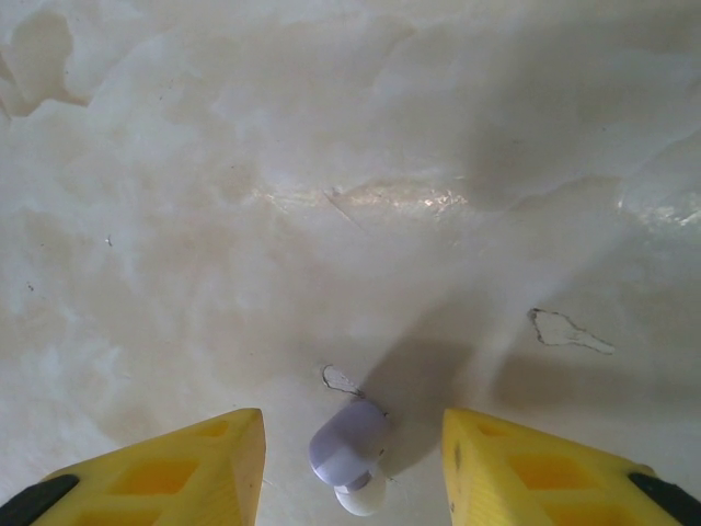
**How far away does the spot at pixel (602, 171) sit from the point where this was shot, in centimeters?**
Roughly 7.9 centimeters.

**Can you tell me whether the loose earbud at (351, 452) or the spot at pixel (35, 157) is closer to the camera?**
The loose earbud at (351, 452).

**the depth at the spot at pixel (550, 101), in centimeters?**
Roughly 8.0 centimeters.

**What's the z-distance of the spot at pixel (81, 141) from the camera, in centimeters?**
Roughly 12.6 centimeters.

**What's the depth to the spot at pixel (552, 230), in centimeters?**
Roughly 8.4 centimeters.

